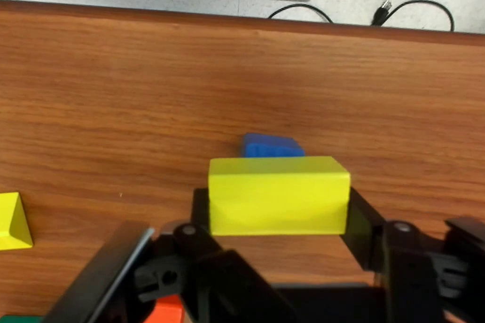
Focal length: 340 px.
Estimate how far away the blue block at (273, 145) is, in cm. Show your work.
Actual size ~ 3.1 cm
Opposite edges: (242, 145), (299, 145)
Apparent size = 299 - 242 = 57 px
Distance = focal length * actual size / apparent size = 340 * 3.1 / 57 = 18.5 cm
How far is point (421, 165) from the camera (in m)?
0.204
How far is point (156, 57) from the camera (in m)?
0.195
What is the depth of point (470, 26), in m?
0.824
